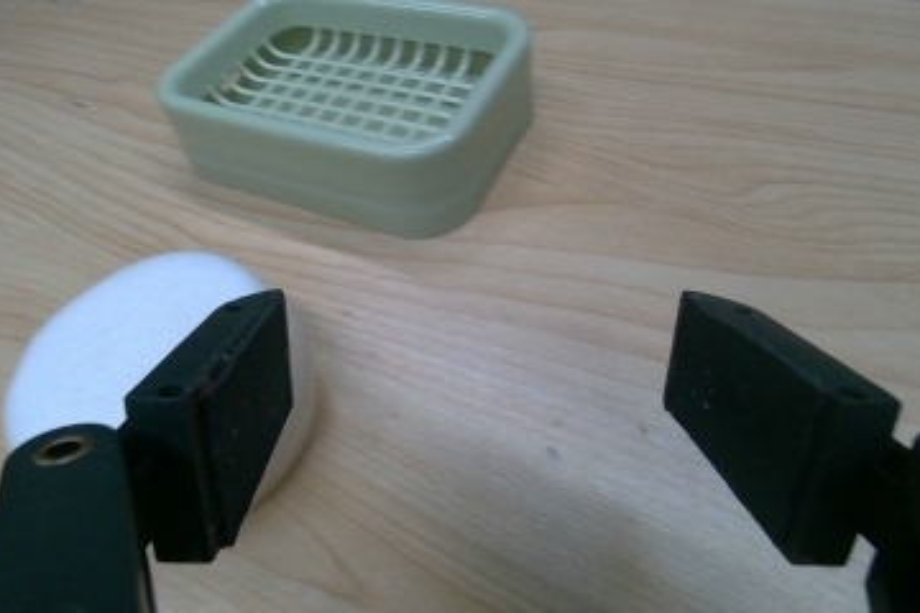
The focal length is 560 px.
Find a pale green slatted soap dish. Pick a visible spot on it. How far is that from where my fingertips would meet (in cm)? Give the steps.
Where the fingertips would meet: pixel (477, 338), depth ~ 11.2 cm
Pale green slatted soap dish: pixel (346, 103), depth ~ 20.6 cm
Forward = object depth - fingertip depth = 20.6 - 11.2 = 9.4 cm
Right of the fingertips ~ -4.1 cm
Down from the fingertips ~ -8.2 cm
Distance = sqrt(forward**2 + right**2 + down**2) = sqrt(9.4**2 + (-4.1)**2 + (-8.2)**2) = 13.1 cm
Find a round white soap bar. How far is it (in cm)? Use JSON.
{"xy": [116, 330], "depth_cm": 12.7}
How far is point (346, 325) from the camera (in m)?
0.16
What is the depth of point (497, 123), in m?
0.18
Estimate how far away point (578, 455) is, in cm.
13.3
